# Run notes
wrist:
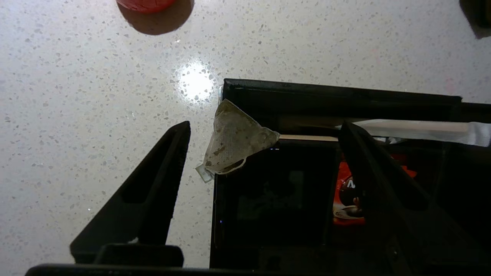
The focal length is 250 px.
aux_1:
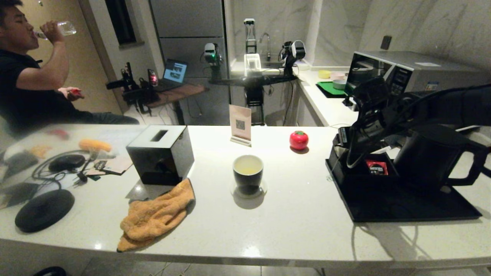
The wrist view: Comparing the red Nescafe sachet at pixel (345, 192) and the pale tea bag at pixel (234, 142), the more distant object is the red Nescafe sachet.
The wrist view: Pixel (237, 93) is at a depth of 155 millimeters.
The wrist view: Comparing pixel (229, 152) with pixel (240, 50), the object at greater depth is pixel (240, 50).
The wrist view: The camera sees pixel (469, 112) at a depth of 239 millimeters.
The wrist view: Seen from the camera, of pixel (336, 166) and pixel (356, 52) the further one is pixel (356, 52).
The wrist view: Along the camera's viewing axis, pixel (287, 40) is 245 millimeters out.
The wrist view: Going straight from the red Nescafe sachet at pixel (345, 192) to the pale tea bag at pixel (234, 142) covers 118 millimeters.
